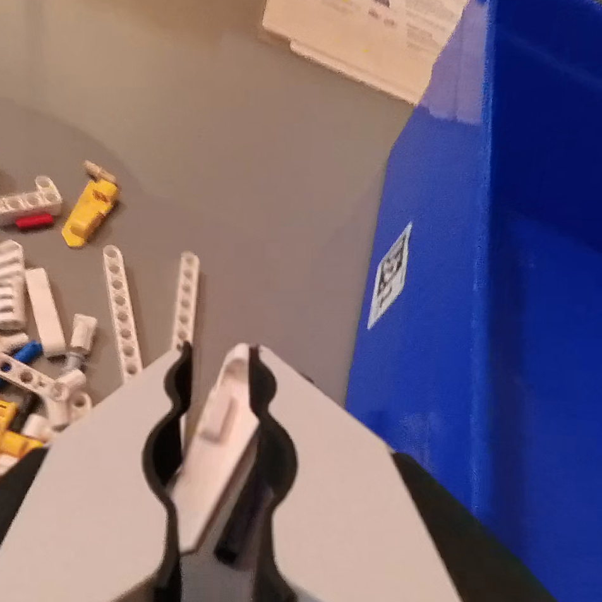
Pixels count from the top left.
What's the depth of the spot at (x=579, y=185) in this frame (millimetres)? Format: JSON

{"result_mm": 350}

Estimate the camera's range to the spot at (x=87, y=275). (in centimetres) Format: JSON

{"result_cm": 21.4}

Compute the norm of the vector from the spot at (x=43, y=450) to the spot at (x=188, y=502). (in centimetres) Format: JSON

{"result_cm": 10.2}

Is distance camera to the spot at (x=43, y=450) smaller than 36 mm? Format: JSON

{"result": false}

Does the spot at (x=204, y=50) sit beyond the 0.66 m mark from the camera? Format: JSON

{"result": false}

